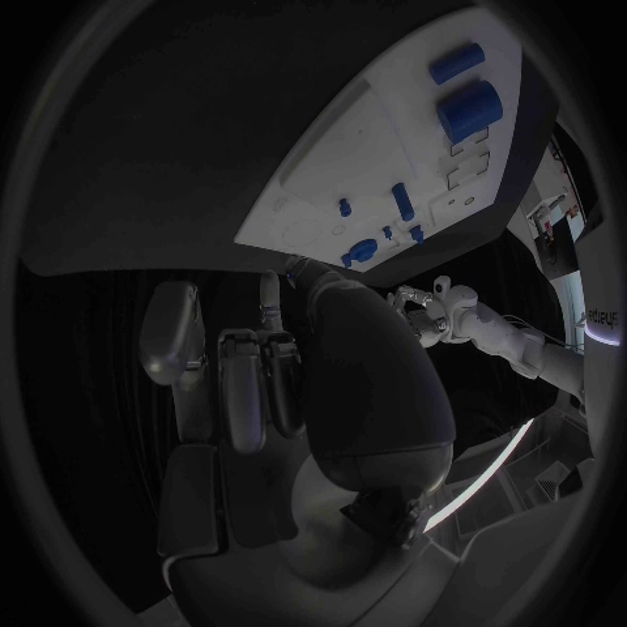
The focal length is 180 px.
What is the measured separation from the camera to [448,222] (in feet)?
1.01

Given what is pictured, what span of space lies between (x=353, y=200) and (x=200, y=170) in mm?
171

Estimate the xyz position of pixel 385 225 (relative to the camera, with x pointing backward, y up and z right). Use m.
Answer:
(-0.291, 0.129, 0.140)

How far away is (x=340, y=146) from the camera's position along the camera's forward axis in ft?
0.41

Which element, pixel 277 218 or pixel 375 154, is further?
pixel 277 218

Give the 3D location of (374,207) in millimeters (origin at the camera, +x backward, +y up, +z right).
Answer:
(-213, 115, 87)

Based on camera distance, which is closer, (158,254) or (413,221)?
(158,254)

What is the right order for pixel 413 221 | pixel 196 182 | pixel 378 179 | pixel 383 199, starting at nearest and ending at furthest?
pixel 196 182
pixel 378 179
pixel 383 199
pixel 413 221

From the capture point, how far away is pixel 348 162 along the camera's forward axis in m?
0.14

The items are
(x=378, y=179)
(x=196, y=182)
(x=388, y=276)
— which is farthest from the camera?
(x=388, y=276)

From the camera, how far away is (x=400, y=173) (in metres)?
0.16

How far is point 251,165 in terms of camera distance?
141 millimetres

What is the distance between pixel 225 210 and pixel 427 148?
0.25 metres

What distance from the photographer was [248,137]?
116 mm

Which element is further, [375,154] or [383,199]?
[383,199]

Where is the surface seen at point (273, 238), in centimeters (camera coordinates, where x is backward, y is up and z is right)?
(-25.1, 8.9, -5.4)

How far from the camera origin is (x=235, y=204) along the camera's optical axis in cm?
17.9

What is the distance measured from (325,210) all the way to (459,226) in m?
0.41

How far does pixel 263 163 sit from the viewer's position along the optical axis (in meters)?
0.14

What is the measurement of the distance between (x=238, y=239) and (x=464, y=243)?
714mm

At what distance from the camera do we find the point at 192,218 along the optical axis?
17.1 centimetres

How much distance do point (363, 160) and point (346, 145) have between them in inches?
1.02

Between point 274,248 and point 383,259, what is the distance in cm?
31.1
